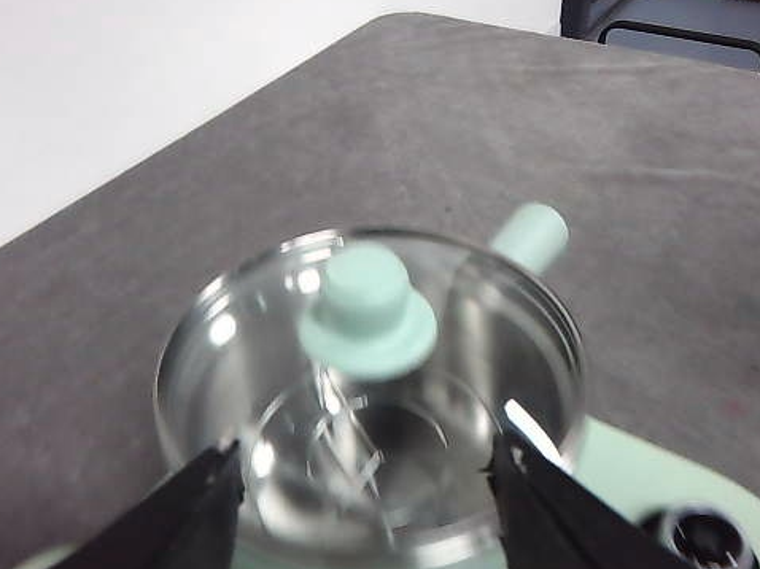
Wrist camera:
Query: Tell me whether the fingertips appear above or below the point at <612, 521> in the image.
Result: Above
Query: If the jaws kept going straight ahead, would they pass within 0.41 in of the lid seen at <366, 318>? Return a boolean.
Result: False
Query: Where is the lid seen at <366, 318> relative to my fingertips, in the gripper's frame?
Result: Left by 0.1 in; down by 1.0 in; forward by 4.6 in
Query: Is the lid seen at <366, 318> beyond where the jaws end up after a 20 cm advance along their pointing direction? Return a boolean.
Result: False
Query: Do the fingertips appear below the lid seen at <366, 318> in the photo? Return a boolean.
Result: True
